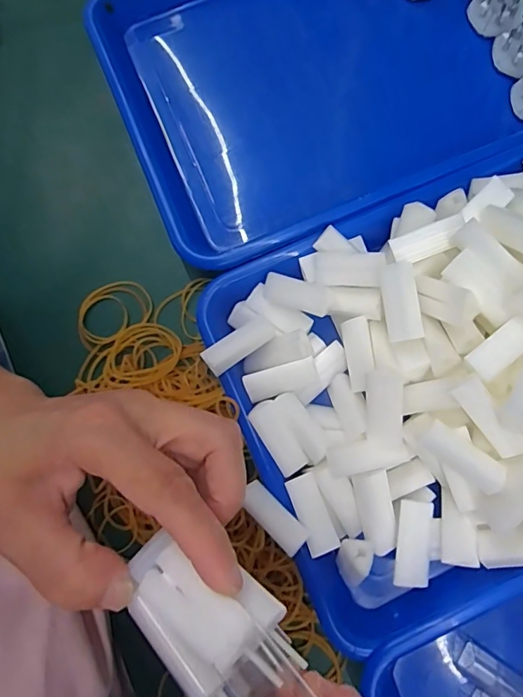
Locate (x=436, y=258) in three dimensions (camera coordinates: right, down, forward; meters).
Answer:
(0.108, -0.055, 0.277)

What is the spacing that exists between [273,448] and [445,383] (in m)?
0.111

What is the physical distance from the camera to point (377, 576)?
0.988ft

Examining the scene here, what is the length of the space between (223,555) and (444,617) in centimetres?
16.2

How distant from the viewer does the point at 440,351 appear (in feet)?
0.868

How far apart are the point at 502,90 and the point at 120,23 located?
30.5 centimetres

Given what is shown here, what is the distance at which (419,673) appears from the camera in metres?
0.287

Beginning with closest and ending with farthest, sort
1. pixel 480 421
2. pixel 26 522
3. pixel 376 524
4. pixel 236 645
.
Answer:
pixel 236 645
pixel 26 522
pixel 480 421
pixel 376 524

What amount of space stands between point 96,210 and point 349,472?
27.0 cm

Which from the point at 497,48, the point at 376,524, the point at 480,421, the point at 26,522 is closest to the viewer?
the point at 26,522

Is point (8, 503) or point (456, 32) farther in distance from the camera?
point (456, 32)

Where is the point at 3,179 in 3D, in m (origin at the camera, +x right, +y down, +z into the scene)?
(-0.183, -0.127, 0.381)

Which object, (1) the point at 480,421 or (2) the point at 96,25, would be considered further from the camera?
(2) the point at 96,25

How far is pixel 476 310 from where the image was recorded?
0.252 metres

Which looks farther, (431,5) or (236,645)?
(431,5)

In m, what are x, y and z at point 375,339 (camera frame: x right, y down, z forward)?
(0.076, -0.007, 0.301)

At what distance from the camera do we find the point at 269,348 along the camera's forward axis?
0.311 metres

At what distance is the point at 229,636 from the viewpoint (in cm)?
17.8

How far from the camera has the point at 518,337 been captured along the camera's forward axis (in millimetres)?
243

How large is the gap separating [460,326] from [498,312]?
23mm

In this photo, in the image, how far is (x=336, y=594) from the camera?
308 mm

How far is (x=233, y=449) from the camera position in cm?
20.9

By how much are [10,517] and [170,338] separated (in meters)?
0.167
